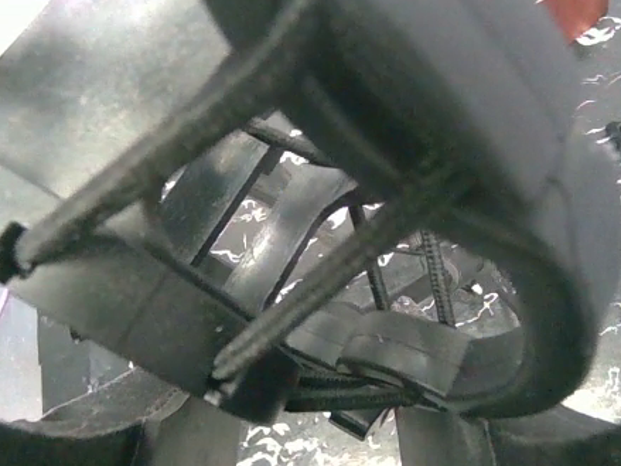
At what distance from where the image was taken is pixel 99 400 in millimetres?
81

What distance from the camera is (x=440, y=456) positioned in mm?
80

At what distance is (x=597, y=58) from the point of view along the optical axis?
1.557 feet

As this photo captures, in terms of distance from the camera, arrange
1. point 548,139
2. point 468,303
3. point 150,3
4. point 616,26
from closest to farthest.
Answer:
1. point 548,139
2. point 150,3
3. point 468,303
4. point 616,26

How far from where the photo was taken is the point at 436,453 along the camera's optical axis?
8.3cm

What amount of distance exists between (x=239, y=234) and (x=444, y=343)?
0.45 m

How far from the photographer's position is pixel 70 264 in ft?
0.21

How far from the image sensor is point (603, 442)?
0.04m

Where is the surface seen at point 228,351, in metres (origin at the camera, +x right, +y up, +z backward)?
(-0.011, -0.016, -0.074)

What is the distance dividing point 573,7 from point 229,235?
0.36 metres

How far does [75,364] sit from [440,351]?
0.53m

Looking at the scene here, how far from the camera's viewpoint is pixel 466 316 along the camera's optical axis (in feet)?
1.41

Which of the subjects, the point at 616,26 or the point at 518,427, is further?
the point at 616,26

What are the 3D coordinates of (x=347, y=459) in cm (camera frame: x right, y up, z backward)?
(2.8, -17.3, -42.1)

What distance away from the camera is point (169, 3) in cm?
7.5

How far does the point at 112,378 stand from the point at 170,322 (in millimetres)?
499

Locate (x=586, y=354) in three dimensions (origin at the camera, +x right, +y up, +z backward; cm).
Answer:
(2.9, -1.3, -5.8)

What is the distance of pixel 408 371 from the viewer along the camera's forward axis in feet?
0.28

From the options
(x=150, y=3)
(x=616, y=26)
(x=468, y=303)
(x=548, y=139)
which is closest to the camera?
(x=548, y=139)

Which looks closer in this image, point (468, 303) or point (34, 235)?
point (34, 235)

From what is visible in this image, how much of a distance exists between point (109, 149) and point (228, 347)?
3.0cm

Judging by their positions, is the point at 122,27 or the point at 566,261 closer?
the point at 566,261

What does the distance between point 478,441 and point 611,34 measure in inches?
20.61
